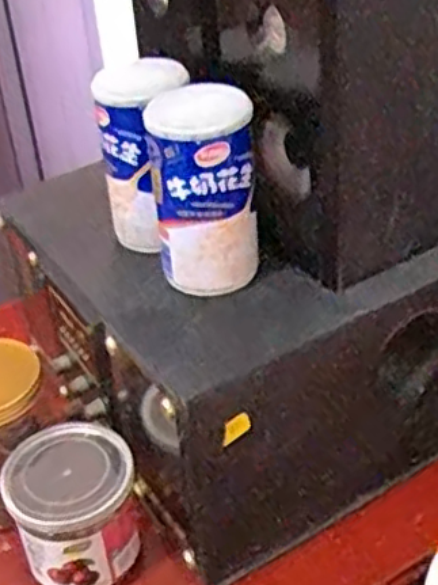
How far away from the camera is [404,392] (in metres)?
0.588

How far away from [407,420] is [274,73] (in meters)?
0.261

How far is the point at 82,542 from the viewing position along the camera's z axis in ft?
1.728

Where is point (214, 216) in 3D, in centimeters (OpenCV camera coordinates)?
(-0.3, -4.7, 51.4)

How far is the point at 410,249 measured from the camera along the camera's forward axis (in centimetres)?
56.3

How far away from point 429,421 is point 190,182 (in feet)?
0.852

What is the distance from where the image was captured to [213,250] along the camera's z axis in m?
0.526

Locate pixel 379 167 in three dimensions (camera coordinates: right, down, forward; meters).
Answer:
(0.099, -0.078, 0.519)

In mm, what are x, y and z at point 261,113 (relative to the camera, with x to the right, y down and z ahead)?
(28, -120, 552)

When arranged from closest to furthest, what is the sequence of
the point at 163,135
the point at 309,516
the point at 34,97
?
the point at 163,135, the point at 309,516, the point at 34,97

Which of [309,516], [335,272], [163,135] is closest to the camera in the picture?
[163,135]

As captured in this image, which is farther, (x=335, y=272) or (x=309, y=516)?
(x=309, y=516)

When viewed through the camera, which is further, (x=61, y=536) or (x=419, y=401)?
(x=419, y=401)

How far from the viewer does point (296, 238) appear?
549 millimetres

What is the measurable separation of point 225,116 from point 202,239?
7.9 centimetres

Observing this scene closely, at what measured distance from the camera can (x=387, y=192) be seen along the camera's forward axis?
20.80 inches

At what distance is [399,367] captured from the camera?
1.886 ft

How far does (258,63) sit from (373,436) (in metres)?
0.271

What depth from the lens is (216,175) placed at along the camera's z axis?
0.498 meters

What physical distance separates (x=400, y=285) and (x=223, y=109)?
16.5 centimetres

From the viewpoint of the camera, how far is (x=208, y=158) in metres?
0.488

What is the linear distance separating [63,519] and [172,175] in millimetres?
229

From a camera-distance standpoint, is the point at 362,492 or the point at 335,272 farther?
the point at 362,492
